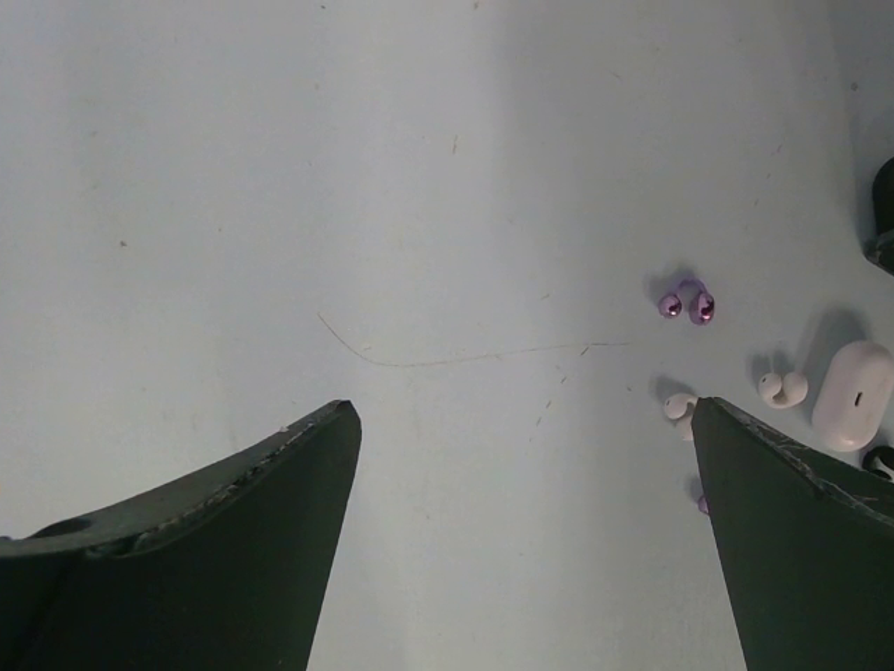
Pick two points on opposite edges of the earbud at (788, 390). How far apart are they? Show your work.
True size ≈ 2.9 cm
Edge pixels: (759, 392), (807, 389)
Apparent size = √((807 − 759)² + (392 − 389)²) = 48 px
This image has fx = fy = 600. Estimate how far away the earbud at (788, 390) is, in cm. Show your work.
Distance from the camera = focal length × true size / apparent size = 600 × 2.9 / 48 = 36.2 cm
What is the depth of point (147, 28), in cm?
26.5
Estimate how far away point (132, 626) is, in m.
0.066
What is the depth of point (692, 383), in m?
0.348
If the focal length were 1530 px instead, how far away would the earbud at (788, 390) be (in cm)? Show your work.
Distance from the camera = focal length × true size / apparent size = 1530 × 2.9 / 48 = 92.4 cm
